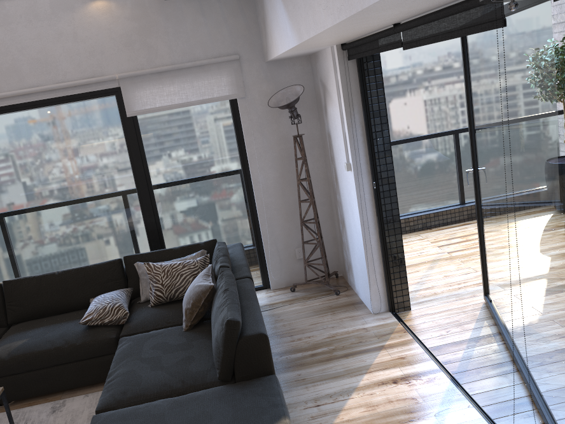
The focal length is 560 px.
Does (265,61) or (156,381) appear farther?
(265,61)

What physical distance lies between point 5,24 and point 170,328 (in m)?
2.82

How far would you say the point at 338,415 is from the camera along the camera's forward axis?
3.18 metres

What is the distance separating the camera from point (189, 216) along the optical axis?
514 centimetres

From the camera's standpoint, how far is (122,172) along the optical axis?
4.99 meters

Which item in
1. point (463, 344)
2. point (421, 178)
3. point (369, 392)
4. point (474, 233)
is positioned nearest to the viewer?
point (369, 392)

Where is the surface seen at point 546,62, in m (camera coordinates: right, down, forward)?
(1.01, -0.57, 2.15)

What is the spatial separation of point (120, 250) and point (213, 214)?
2.96 ft

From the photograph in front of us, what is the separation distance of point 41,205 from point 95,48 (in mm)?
1446

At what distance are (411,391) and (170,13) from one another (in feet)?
11.4

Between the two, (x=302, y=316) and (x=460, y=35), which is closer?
(x=460, y=35)

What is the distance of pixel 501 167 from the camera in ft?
10.6

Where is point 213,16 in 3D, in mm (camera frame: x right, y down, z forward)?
(-582, -1644, 4756)

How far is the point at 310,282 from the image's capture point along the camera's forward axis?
5088mm

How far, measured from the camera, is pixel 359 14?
6.85ft

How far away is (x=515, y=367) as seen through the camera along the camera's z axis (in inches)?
135

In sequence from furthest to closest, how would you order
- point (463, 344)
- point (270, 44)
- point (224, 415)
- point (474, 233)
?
point (474, 233), point (270, 44), point (463, 344), point (224, 415)

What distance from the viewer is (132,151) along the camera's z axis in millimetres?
4927

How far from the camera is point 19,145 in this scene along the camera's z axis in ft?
15.8

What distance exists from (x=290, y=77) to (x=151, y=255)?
1.94 m

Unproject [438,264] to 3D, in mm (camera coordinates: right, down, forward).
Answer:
(1471, 496, 5341)

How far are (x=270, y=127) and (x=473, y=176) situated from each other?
180 centimetres

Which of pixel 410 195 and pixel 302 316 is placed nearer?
pixel 302 316
